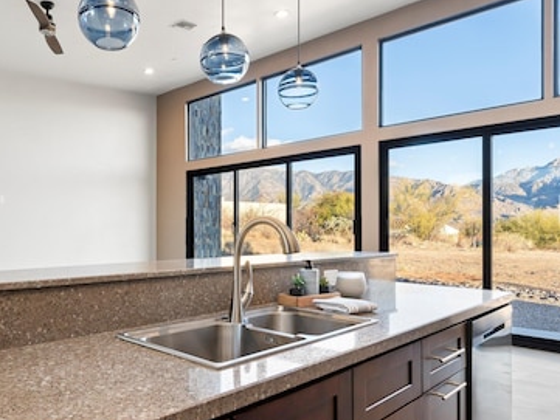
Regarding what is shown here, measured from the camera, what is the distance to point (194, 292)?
5.55ft

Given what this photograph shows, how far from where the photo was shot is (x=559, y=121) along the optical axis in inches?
181

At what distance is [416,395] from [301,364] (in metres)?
0.61

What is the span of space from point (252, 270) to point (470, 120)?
3881 mm

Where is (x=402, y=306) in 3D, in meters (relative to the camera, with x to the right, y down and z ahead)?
(0.49, 0.40, 2.00)

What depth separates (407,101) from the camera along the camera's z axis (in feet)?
17.8

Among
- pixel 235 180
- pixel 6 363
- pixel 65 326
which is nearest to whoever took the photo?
pixel 6 363

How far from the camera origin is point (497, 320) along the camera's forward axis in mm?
2200

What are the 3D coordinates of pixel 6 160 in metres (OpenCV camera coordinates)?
(-3.90, -0.72, 6.17)

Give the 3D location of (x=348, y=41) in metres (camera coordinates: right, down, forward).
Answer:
(0.76, -1.97, 5.73)

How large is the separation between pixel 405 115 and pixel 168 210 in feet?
13.9

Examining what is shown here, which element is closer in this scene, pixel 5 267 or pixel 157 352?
pixel 157 352

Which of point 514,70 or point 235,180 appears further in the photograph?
point 235,180

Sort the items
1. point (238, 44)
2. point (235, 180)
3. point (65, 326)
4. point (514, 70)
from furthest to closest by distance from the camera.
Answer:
point (235, 180) > point (514, 70) > point (238, 44) > point (65, 326)

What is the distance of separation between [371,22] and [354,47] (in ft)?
1.00

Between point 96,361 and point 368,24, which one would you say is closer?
point 96,361

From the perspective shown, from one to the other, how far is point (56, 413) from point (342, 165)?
534 cm

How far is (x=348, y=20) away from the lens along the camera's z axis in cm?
552

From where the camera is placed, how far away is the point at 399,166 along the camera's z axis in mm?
5480

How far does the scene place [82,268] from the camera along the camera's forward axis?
1584 mm

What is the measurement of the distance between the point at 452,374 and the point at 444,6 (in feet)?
14.3

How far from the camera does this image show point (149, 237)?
26.1ft

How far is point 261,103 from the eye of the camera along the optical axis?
669 cm
